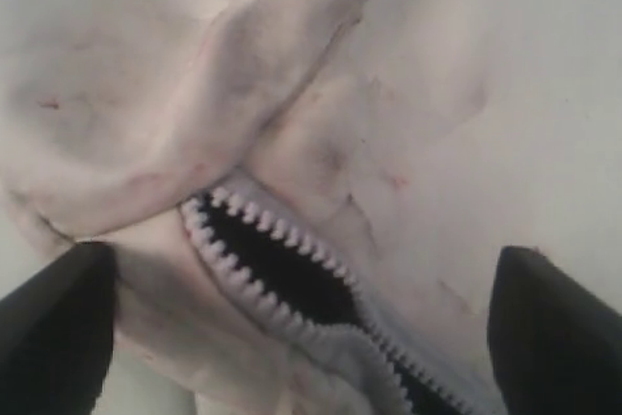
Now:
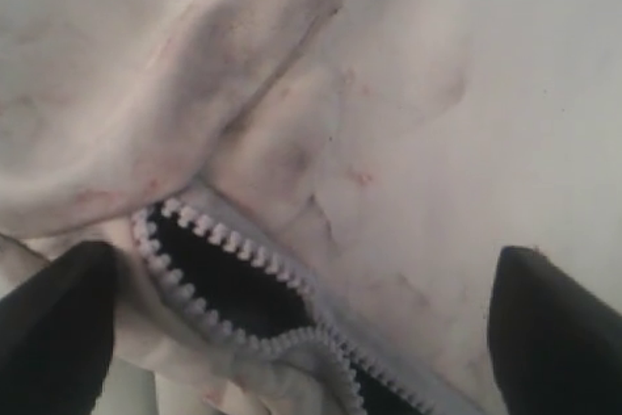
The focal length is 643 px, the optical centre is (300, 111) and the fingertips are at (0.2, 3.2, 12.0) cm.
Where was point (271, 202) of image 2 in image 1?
[311, 197]
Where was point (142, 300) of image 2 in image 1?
[195, 295]
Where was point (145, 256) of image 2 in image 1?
[197, 246]
